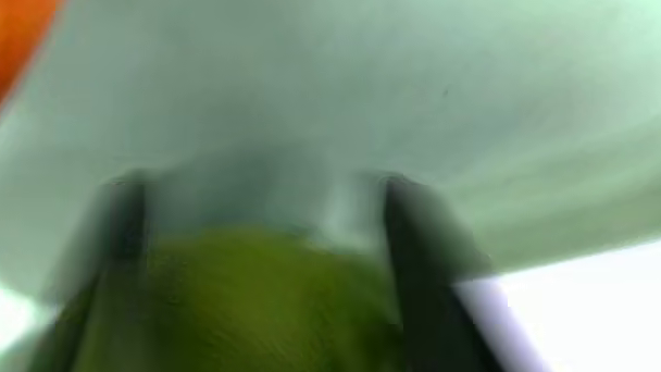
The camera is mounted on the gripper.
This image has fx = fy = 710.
Q: distance camera the point at (x=393, y=330)
Answer in inches.
A: Looking through the camera, the point at (x=393, y=330) is about 4.1 in away.
Q: distance camera the point at (x=39, y=202)
Answer in inches.
A: Looking through the camera, the point at (x=39, y=202) is about 5.6 in away.
Q: distance camera the point at (x=606, y=190)
Answer in inches.
A: Looking through the camera, the point at (x=606, y=190) is about 6.2 in away.
